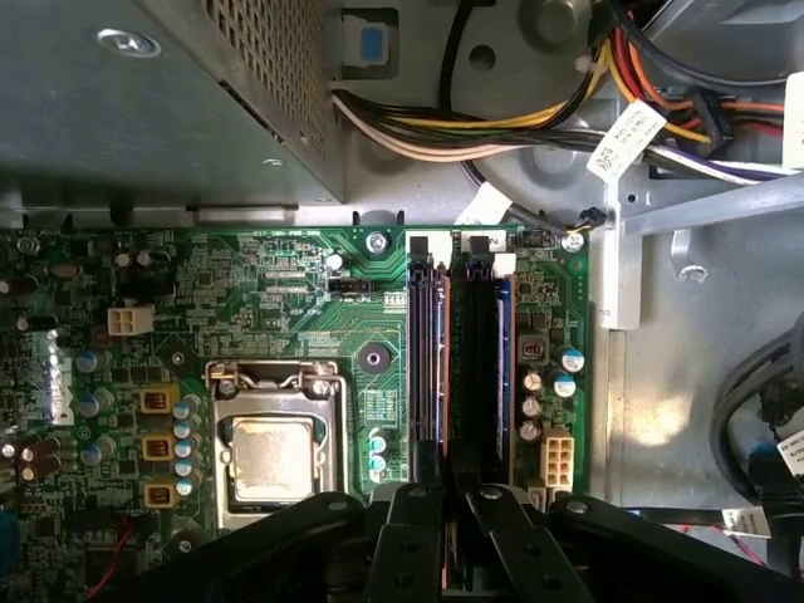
Should a planner that only sees the right half of the picture be able to grasp the CPU socket?

no

If the CPU socket were slid sideways to the farther side edge of the photo, which edge would it reach, right or left?

right

